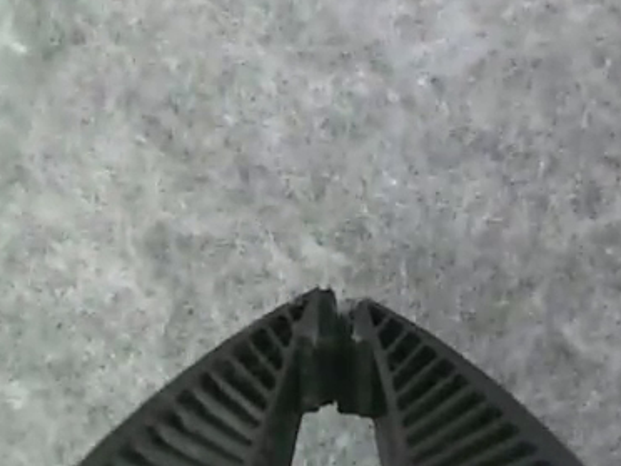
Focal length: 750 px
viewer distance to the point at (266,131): 14.4 cm.
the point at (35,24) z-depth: 15.1 cm.
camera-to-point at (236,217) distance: 14.4 cm.
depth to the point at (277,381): 10.6 cm.
